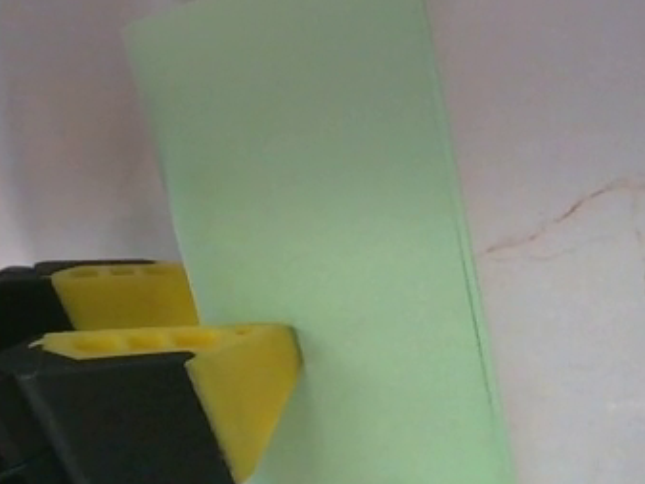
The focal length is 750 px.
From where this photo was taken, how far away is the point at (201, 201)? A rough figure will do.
9 inches

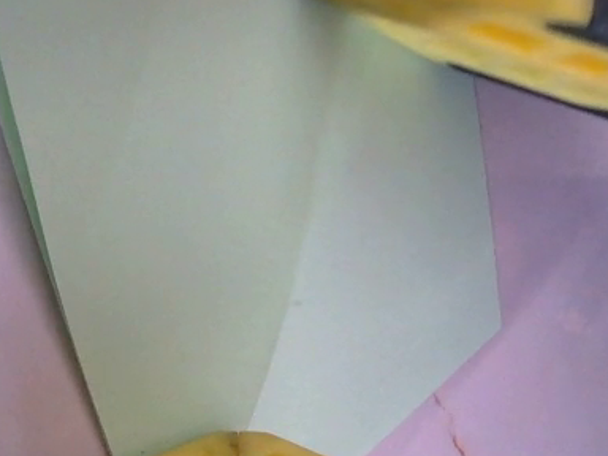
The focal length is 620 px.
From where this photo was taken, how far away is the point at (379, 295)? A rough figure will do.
5 inches

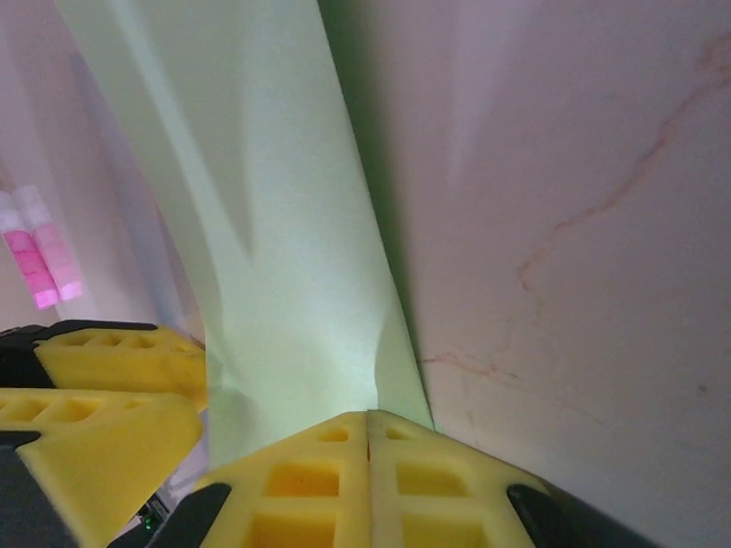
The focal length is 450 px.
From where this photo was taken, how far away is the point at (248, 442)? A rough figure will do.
6 inches

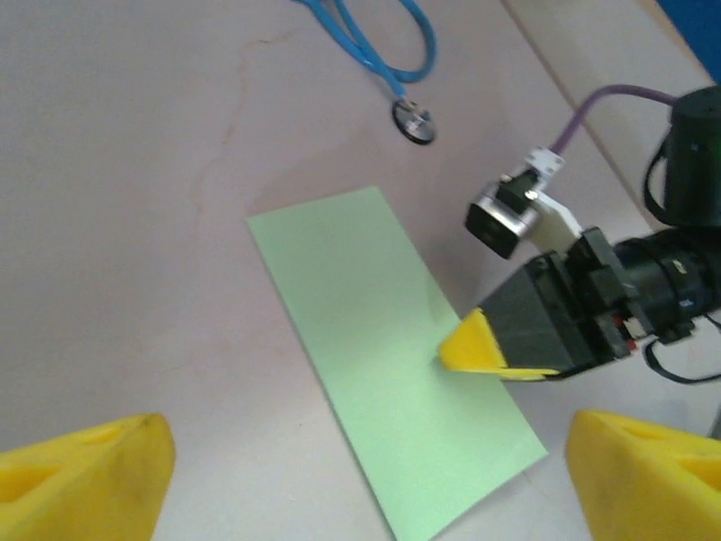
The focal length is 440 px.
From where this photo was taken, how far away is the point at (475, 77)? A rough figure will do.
19 inches

